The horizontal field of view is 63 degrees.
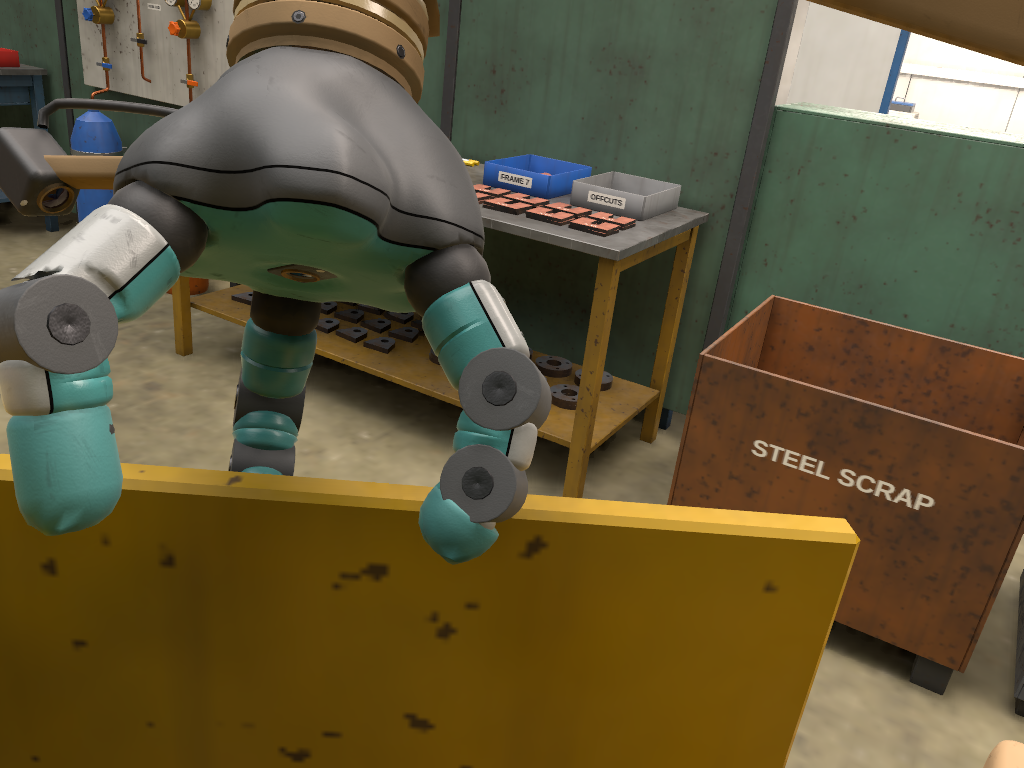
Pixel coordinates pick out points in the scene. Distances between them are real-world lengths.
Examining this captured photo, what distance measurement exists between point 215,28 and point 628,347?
2339 millimetres

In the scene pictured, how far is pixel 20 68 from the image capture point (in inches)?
172.70

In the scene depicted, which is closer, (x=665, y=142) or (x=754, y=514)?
(x=754, y=514)

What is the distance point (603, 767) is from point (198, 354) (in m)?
3.44

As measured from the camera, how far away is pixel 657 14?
2.78 metres

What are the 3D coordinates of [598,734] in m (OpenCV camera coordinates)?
(0.032, 0.130, 0.313)

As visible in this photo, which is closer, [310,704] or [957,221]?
[310,704]

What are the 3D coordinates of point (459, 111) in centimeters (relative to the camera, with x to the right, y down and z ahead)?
(-20.5, -106.3, 327.6)

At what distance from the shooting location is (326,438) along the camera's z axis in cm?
295.3

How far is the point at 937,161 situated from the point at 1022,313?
52.6 centimetres

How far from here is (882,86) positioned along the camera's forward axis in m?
4.25

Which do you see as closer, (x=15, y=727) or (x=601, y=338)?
(x=15, y=727)

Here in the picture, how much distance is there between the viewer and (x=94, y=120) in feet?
13.43

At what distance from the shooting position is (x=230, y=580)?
0.28 metres

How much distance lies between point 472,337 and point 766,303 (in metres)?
2.52

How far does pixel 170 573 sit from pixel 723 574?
184 millimetres

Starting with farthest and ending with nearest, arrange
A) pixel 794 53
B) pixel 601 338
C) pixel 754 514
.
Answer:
pixel 794 53
pixel 601 338
pixel 754 514

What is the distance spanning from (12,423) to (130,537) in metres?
0.09

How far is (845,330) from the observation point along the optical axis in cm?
260.2

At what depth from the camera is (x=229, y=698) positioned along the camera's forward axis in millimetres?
300

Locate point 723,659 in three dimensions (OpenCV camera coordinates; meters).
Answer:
(0.075, 0.098, 0.299)

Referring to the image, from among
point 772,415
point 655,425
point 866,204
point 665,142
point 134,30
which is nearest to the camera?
point 772,415

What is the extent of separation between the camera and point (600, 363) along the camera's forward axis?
2458 millimetres
